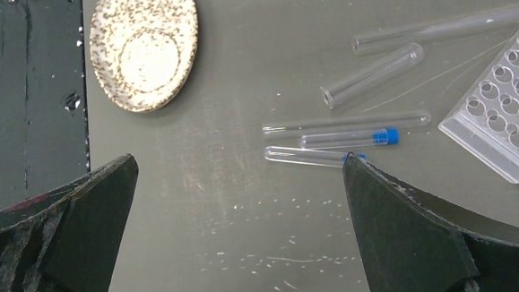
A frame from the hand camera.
> Suppose the picture is rotated 270 degrees clockwise. Is the speckled plate at [145, 23] then in the top or bottom half?
bottom
> If this photo were mirrored left to right, would the speckled plate at [145, 23] end up on the right half?
yes
> Would taping a card over the right half of the image leave the test tube at [390, 66] mostly uncovered?
no
